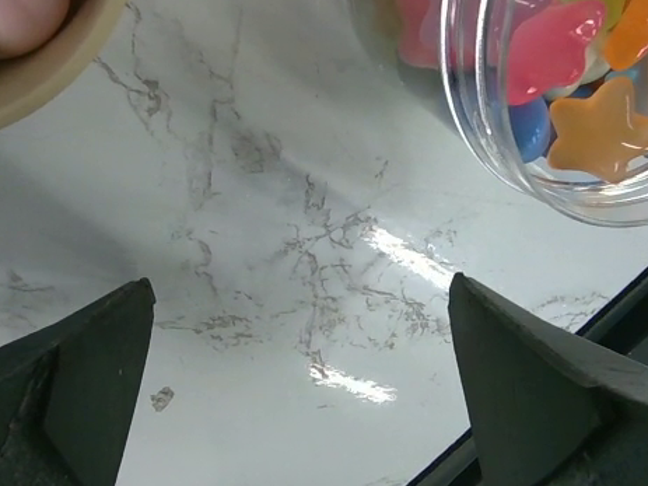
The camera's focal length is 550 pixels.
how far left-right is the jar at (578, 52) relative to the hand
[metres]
My estimate is 0.048 metres to the right.

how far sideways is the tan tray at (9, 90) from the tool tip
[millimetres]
44 millimetres to the left, more or less.

